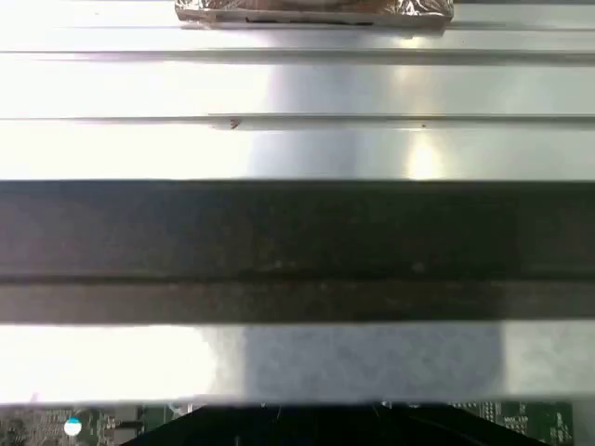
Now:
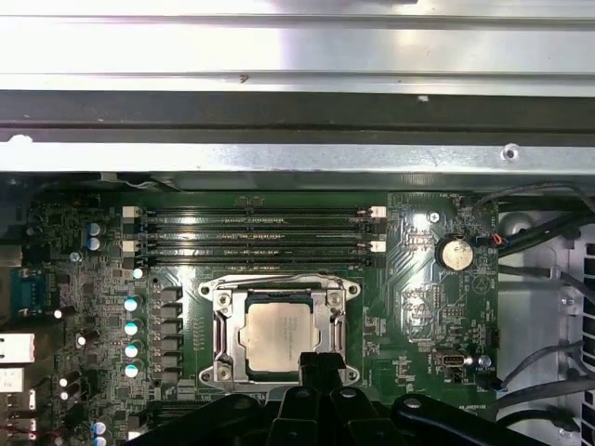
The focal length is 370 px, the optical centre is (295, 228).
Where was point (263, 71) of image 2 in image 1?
[257, 115]
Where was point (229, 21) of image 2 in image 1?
[215, 58]
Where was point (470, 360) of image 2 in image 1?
out of view
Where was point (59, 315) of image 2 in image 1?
out of view
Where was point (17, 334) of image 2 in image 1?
out of view
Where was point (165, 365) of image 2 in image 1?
out of view
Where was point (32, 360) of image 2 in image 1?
out of view
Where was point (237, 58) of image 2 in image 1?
[225, 100]
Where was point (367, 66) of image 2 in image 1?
[383, 109]
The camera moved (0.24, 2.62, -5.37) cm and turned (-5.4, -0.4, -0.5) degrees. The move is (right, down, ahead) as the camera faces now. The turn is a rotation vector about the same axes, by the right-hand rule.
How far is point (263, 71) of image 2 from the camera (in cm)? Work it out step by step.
Match in image 1: (257, 115)
Lens distortion: small
Without the rotation = (257, 115) rotated by (5.4, 0.4, 0.5) degrees = (260, 75)
Disparity in y = 75 - 71 = 4 px, too small to triangulate
Depth by eye ≈ 26.4 cm
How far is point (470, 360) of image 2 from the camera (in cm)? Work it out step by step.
Match in image 1: out of view, so can't triangulate
Depth by eye ≈ 23.2 cm
